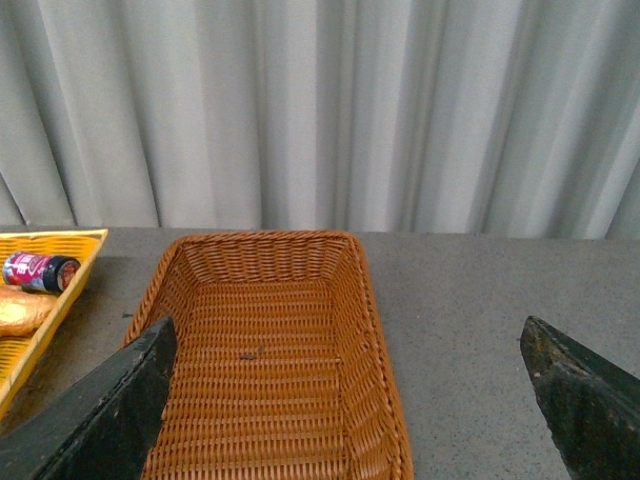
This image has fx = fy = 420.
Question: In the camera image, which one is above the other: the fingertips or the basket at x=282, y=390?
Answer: the fingertips

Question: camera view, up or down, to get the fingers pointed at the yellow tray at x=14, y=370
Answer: down

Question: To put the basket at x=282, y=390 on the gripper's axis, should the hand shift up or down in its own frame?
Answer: down

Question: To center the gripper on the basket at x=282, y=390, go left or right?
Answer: left

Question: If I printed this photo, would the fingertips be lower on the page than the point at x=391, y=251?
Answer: yes

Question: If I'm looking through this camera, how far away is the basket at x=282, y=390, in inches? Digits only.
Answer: 16.0

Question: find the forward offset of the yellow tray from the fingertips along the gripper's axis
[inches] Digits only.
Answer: 7.4

